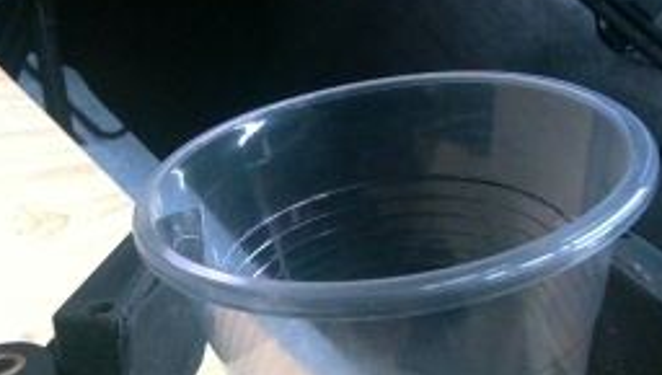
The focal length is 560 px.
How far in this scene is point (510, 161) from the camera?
0.101 m

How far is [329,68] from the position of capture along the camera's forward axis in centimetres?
116.0

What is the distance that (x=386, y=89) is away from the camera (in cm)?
11.4

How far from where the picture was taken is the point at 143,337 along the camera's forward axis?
7.4cm

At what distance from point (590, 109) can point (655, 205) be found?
98.5 centimetres

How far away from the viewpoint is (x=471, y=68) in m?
1.049

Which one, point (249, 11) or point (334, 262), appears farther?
point (249, 11)

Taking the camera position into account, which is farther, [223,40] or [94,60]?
[94,60]

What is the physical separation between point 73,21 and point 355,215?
1.501m

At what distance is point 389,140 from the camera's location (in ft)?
0.387

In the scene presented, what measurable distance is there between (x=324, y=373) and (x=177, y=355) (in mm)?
32

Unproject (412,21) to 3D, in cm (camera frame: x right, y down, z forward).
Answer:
(15.3, -30.9, 108.6)

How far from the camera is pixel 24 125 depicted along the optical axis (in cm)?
39.3

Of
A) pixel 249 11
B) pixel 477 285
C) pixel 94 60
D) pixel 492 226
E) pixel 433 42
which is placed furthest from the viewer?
pixel 94 60

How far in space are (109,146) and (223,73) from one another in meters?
0.414

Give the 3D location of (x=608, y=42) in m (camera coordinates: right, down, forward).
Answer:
(0.458, -0.237, 0.950)

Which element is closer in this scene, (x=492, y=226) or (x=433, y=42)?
(x=492, y=226)

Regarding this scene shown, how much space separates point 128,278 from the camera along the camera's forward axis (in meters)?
0.078

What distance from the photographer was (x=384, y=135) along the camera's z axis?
4.64 inches

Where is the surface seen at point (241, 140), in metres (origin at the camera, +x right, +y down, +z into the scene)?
(-0.017, -0.009, 0.107)

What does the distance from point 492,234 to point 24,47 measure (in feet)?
4.811

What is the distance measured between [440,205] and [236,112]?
1.181 metres

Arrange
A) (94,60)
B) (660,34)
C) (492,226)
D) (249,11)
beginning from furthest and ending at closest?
(94,60)
(249,11)
(660,34)
(492,226)
